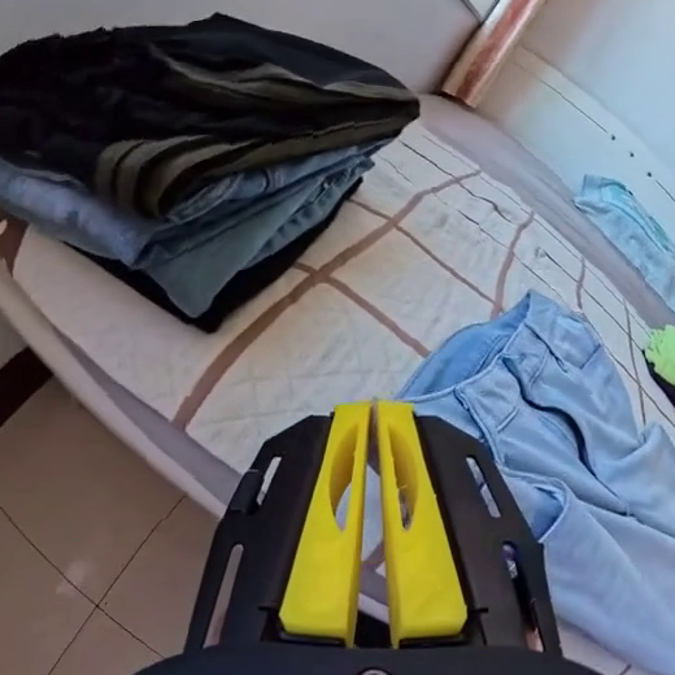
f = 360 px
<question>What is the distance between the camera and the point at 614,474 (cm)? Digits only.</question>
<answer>35.5</answer>
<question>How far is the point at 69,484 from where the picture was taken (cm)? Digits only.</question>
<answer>70.0</answer>
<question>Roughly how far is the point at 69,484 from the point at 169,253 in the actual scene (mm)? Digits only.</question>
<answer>803</answer>
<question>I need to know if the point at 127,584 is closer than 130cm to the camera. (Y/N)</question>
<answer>Y</answer>
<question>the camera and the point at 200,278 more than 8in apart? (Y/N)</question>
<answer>Y</answer>
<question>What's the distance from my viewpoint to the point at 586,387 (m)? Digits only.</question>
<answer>0.408</answer>
